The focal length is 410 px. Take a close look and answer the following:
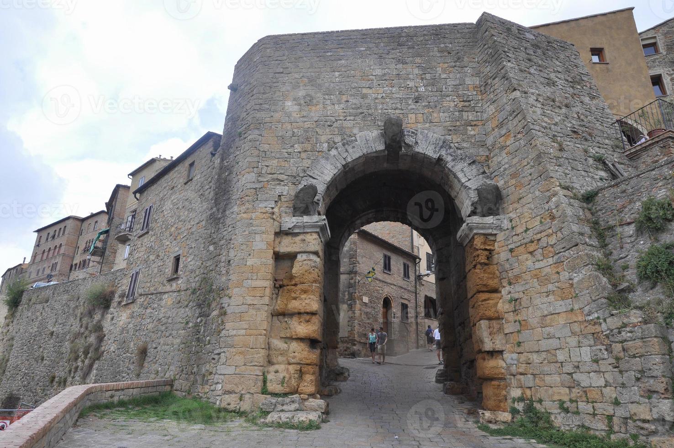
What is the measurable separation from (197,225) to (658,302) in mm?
9913

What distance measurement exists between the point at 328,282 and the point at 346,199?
2427 millimetres

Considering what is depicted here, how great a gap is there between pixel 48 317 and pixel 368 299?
15.7 m

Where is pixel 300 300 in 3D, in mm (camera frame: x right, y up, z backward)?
(-639, -1347, -7258)

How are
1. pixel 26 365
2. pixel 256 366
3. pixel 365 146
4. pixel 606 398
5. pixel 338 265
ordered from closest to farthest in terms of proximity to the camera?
pixel 606 398 → pixel 256 366 → pixel 365 146 → pixel 338 265 → pixel 26 365

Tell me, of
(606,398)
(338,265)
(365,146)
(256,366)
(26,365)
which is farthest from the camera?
(26,365)

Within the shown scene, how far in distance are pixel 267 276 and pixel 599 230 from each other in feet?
18.0

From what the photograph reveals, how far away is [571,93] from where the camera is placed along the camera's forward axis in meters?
8.59

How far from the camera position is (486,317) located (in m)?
6.94

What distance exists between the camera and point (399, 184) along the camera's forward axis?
11477 millimetres

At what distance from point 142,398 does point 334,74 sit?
773 centimetres

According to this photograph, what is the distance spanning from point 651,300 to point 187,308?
8.84m

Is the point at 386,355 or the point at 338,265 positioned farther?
the point at 386,355

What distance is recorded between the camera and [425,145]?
8305mm

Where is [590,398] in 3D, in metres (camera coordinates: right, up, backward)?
(3.33, -2.29, -5.41)

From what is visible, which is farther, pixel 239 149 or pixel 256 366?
pixel 239 149

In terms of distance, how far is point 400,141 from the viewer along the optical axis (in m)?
8.31

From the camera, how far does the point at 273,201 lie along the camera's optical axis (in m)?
8.00

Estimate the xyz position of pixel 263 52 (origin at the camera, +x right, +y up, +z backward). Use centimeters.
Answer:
(-174, 403, -970)

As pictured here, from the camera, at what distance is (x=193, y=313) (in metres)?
9.29

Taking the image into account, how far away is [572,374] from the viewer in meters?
5.70

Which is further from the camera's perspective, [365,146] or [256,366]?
[365,146]

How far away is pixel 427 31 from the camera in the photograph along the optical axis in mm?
9578
